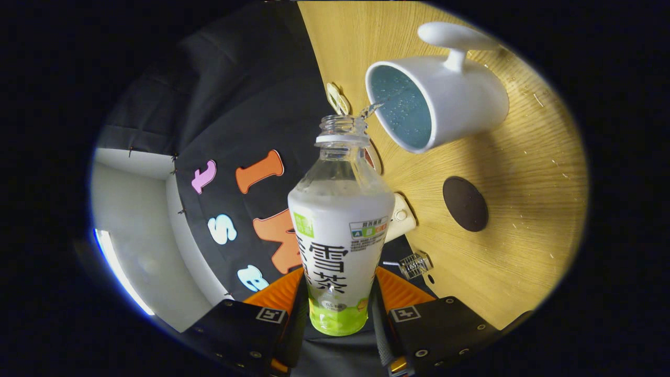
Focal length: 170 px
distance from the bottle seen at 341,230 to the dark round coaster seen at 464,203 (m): 0.226
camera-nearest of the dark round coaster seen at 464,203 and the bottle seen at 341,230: bottle
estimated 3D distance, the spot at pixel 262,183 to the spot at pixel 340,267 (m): 0.878
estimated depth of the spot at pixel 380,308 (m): 0.077
